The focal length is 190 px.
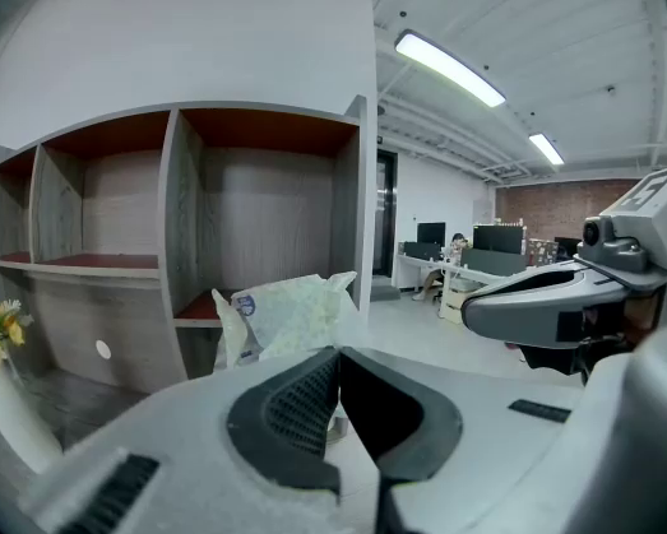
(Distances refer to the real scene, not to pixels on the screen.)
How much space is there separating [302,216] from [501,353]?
2.307 metres

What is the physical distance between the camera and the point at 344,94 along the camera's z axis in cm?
32.0

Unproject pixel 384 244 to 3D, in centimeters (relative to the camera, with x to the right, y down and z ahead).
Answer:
(88.9, -39.6, 327.3)

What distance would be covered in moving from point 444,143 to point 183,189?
12.003ft

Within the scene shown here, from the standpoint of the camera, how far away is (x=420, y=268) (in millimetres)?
3396

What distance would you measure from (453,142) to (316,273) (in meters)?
3.593

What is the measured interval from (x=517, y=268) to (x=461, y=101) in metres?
2.011

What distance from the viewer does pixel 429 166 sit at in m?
3.081

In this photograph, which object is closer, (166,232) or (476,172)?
(166,232)

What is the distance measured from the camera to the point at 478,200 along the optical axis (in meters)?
3.512

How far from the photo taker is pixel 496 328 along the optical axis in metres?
0.101

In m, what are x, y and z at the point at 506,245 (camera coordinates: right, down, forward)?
(1.722, -0.192, 1.521)

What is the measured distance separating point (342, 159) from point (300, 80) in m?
0.211

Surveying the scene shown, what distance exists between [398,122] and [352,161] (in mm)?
2970

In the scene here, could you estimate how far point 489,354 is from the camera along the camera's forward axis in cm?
151.4

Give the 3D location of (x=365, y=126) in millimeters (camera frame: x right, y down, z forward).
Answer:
(43, -190, 222)

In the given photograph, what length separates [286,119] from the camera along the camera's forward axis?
0.206 meters

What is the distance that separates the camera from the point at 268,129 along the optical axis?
0.759 feet

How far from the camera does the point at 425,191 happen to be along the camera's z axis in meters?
3.163

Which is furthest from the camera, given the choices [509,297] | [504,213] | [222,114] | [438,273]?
[504,213]

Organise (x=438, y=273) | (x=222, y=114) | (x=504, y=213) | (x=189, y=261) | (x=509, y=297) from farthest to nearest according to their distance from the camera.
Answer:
(x=504, y=213) → (x=438, y=273) → (x=189, y=261) → (x=222, y=114) → (x=509, y=297)

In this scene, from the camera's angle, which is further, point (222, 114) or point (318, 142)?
point (318, 142)
